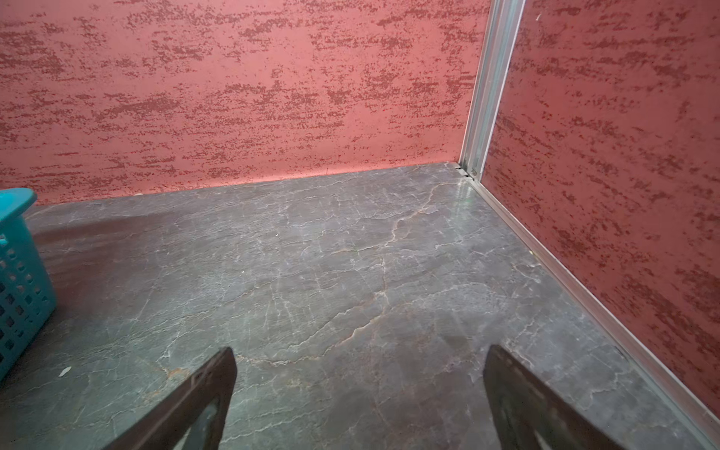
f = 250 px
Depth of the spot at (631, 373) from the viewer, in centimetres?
18.8 centimetres.

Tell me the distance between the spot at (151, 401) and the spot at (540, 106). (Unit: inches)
19.9 inches.

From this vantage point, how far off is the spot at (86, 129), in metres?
0.388 metres.

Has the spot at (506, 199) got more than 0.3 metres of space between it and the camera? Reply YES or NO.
YES.

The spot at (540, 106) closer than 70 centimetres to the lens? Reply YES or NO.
YES.

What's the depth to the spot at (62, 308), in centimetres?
26.1 centimetres.

